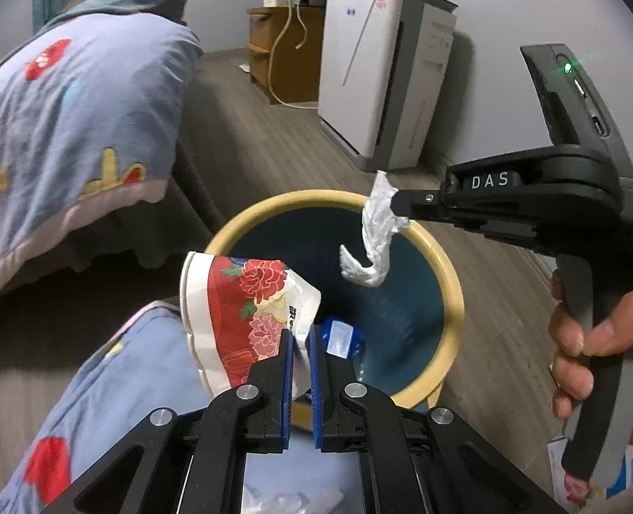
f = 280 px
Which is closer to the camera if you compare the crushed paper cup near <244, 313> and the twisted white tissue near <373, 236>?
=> crushed paper cup
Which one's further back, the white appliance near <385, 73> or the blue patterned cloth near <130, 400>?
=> white appliance
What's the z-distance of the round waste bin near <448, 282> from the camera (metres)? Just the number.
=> 0.267
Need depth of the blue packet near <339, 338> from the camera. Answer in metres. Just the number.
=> 0.426
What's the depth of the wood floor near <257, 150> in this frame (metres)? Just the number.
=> 0.889
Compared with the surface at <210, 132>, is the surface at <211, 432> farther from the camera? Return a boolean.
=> false
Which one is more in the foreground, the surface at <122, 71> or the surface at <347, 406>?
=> surface at <347, 406>
